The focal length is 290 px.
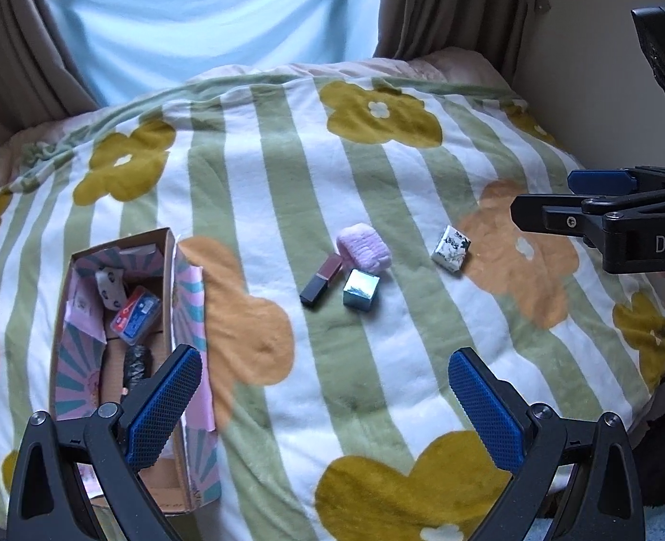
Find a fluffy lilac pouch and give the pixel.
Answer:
[363, 252]

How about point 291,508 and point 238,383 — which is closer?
point 291,508

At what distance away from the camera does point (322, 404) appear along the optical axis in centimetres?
32.0

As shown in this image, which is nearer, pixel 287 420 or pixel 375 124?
pixel 287 420

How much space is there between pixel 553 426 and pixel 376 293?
1.065 feet

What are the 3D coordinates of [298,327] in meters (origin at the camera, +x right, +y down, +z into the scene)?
(-0.043, 0.072, 0.371)

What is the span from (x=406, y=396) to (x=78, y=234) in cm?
70.0

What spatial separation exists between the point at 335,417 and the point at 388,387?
0.071 meters

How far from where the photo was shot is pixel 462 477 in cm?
25.6

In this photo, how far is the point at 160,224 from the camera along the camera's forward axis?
459mm

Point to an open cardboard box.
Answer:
[168, 278]

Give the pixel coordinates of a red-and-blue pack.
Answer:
[135,314]

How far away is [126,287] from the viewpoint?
38.8cm

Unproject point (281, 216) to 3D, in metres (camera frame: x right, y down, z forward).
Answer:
(-0.081, -0.086, 0.456)

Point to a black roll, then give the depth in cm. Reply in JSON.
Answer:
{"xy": [137, 365], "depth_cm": 32.2}

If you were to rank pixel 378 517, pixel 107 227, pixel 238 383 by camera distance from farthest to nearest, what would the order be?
1. pixel 107 227
2. pixel 238 383
3. pixel 378 517

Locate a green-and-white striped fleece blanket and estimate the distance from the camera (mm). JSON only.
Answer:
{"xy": [288, 201], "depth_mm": 466}

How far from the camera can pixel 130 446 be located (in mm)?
59

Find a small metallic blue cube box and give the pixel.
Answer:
[361,289]

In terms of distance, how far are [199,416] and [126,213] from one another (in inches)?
17.13

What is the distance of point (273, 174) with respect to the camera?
0.486 m

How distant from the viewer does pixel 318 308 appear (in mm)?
382

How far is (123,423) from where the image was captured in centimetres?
6.4
